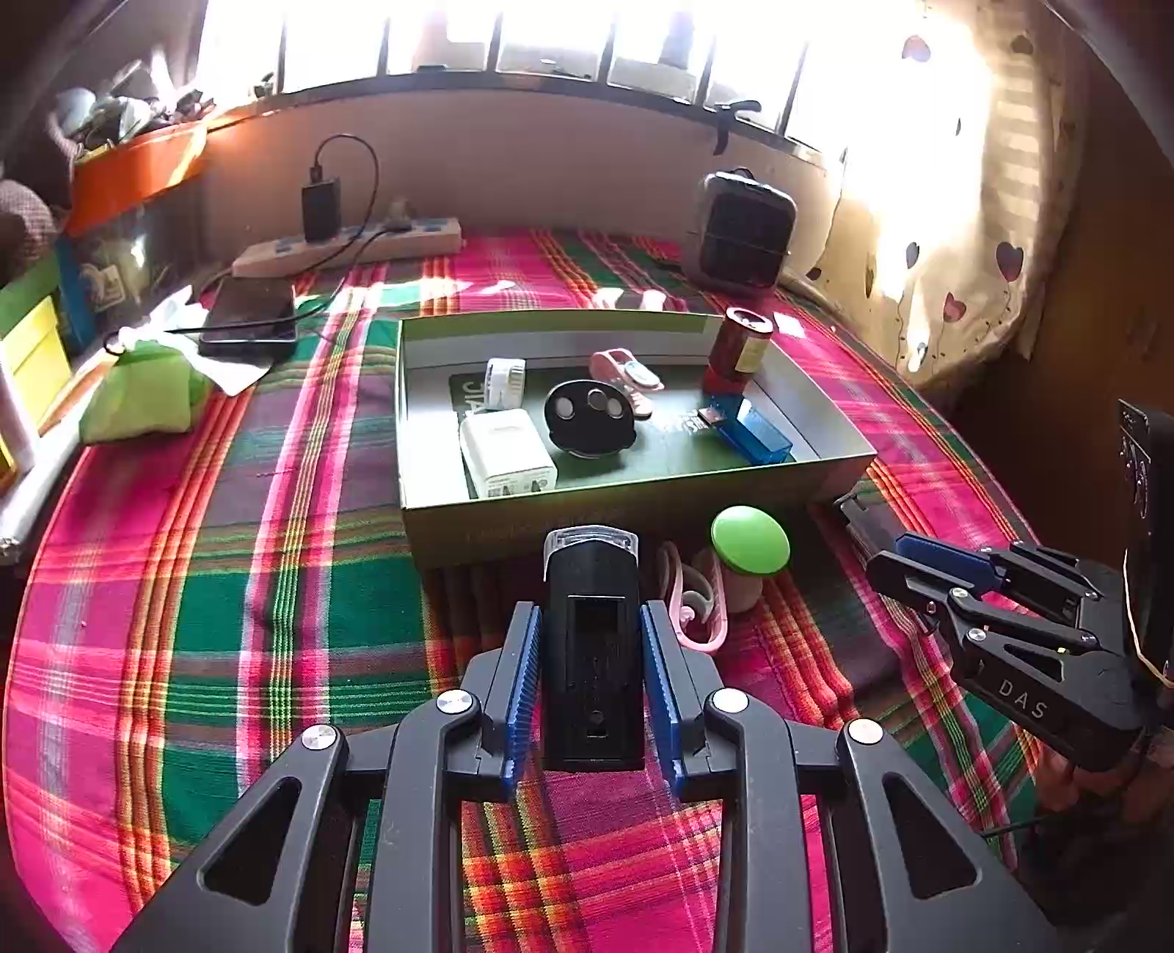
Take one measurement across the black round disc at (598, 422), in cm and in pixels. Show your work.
True size ≈ 4.8 cm
Edge pixels: (545, 402), (636, 436)
Size in the image = √((636 − 545)² + (436 − 402)²) = 97 px
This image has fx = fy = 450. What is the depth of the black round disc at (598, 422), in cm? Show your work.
Depth = focal length × true size / size in the image = 450 × 4.8 / 97 = 22.3 cm
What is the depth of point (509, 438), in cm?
19.1
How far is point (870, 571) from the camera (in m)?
0.169
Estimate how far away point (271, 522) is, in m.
0.167
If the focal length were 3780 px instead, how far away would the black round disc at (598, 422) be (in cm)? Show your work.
Depth = focal length × true size / size in the image = 3780 × 4.8 / 97 = 187.1 cm
